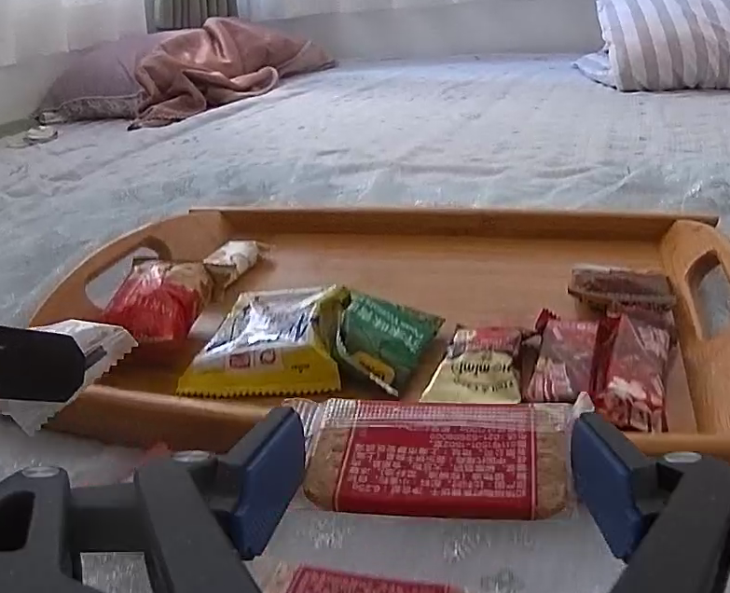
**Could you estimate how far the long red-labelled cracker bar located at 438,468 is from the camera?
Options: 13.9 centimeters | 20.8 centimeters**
13.9 centimeters

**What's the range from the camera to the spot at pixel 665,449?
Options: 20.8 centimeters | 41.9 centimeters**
20.8 centimeters

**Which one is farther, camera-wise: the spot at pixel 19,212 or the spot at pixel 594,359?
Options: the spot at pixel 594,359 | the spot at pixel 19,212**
the spot at pixel 19,212

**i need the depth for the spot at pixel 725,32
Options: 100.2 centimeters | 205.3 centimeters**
100.2 centimeters

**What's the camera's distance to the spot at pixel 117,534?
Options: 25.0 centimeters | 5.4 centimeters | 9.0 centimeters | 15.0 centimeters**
9.0 centimeters

